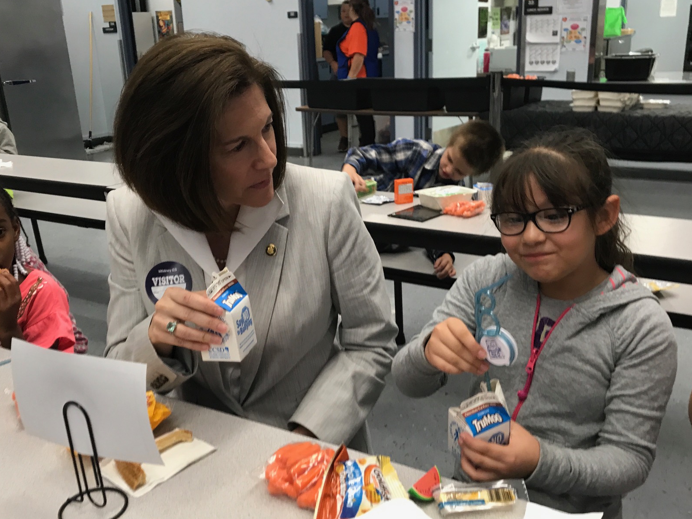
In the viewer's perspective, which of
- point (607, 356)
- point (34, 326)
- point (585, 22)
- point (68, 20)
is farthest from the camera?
point (68, 20)

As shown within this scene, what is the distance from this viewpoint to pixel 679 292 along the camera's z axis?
7.23ft

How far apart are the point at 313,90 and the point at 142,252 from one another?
4.50 meters

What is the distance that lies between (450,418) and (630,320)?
0.38 meters

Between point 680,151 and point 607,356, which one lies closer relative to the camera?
point 607,356

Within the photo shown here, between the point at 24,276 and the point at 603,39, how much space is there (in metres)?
6.05

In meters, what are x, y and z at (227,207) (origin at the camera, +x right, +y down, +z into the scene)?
(-0.22, -0.10, 1.21)

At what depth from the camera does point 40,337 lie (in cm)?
156

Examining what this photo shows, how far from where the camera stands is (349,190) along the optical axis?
50.7 inches

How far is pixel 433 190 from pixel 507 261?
1.43 meters

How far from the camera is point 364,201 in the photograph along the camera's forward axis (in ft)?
9.20

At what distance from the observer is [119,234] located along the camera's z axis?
1276 millimetres

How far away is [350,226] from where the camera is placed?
1266 millimetres

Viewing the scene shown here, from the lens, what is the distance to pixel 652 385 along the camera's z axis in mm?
1039

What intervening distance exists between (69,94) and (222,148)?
7388 mm

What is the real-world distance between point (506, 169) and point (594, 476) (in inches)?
21.1

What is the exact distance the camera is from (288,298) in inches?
47.9

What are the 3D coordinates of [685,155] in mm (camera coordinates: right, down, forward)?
(2368, -723, 4472)

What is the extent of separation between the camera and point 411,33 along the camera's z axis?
6.87 meters

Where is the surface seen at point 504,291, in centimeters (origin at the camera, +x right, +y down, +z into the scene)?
(31, 6, 122)

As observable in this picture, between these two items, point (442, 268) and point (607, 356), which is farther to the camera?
point (442, 268)

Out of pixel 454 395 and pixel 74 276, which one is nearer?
pixel 454 395

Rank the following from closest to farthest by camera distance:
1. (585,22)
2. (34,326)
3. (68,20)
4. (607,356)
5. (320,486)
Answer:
1. (320,486)
2. (607,356)
3. (34,326)
4. (585,22)
5. (68,20)
